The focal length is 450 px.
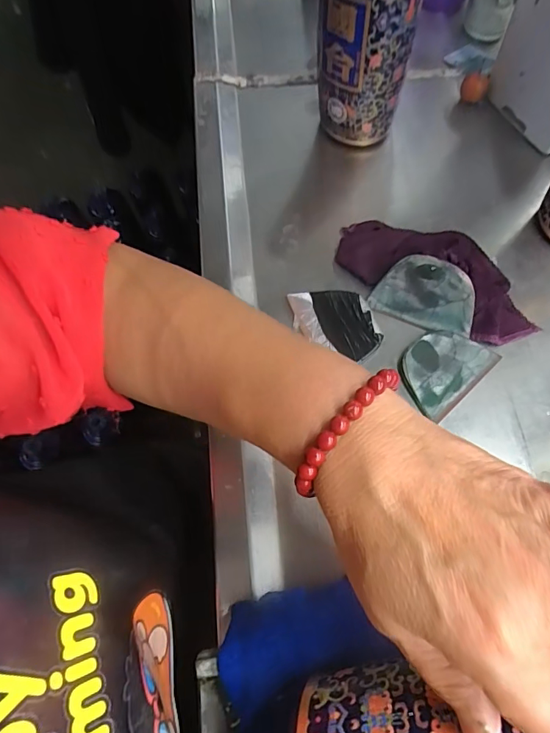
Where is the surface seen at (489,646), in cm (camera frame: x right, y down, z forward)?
(6.4, 8.4, 11.8)

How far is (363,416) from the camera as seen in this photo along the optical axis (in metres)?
0.167

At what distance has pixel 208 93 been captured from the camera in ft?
1.648

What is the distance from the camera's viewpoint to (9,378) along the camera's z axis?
9.17 inches

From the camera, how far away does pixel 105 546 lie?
250 mm

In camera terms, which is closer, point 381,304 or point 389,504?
point 389,504

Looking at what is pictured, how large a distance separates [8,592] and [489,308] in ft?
1.204

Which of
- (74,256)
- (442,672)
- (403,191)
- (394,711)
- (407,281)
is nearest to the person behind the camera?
(442,672)

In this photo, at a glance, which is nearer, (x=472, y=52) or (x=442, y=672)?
(x=442, y=672)

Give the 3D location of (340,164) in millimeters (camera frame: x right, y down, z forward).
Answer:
(72, -203, 476)

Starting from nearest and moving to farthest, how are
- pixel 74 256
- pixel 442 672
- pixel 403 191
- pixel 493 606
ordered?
pixel 493 606 < pixel 442 672 < pixel 74 256 < pixel 403 191

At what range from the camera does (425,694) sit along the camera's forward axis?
0.541 ft

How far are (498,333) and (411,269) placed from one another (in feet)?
0.296

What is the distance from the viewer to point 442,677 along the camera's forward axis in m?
0.142

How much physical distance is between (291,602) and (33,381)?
0.183m

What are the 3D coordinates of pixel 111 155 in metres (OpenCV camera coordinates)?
(-0.395, -0.516, 1.243)

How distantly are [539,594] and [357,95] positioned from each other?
0.433 metres

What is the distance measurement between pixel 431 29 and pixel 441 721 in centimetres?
69.8

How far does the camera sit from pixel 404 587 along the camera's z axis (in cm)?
13.5

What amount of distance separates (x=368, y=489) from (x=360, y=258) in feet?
0.937

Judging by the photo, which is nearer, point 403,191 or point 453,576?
point 453,576

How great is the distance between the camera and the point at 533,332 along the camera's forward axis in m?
0.362

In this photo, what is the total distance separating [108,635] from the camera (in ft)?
0.694
